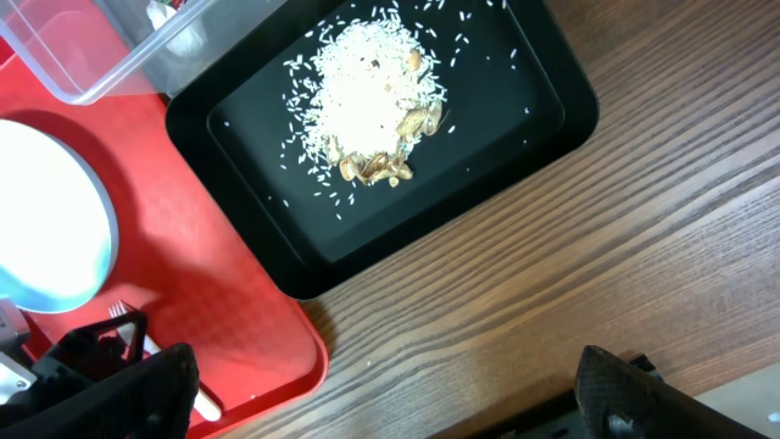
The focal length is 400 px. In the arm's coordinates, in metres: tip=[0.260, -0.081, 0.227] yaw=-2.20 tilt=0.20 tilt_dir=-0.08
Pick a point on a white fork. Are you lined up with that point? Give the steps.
White fork: pixel (207, 407)
Where the gripper would land: (419, 189)
Error right in the picture ≈ -0.214 m
Error up in the picture ≈ -0.238 m
Picture right, in the arm's axes = (cos(yaw), sin(yaw)) = (cos(-2.20), sin(-2.20)) = (-0.589, -0.808)
Picture up, in the arm's axes = (-sin(yaw), cos(yaw)) = (0.808, -0.589)
Move = error right × picture right + error up × picture up = -0.214 × (-0.589, -0.808) + (-0.238) × (0.808, -0.589) = (-0.066, 0.313) m
Goal = tip + move = (0.260, -0.081) + (-0.066, 0.313) = (0.194, 0.232) m
Length of the move = √((-0.066)² + 0.313²) = 0.320 m
Lined up (within 0.02 m)? 0.320 ≥ 0.02, so no
